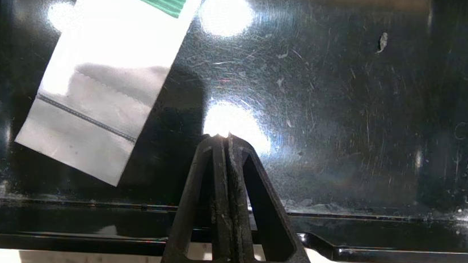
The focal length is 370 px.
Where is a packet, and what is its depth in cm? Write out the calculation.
Location: (113, 65)
Edges: (66, 26), (168, 73)
Apparent span = √((168 − 66)² + (73 − 26)²) = 112 px
Actual span ≈ 4.0 cm
Depth = focal length × actual span / apparent span = 370 × 4.0 / 112 = 13.2 cm
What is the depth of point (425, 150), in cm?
14.4
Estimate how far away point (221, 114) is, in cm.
13.9
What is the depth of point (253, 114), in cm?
13.9
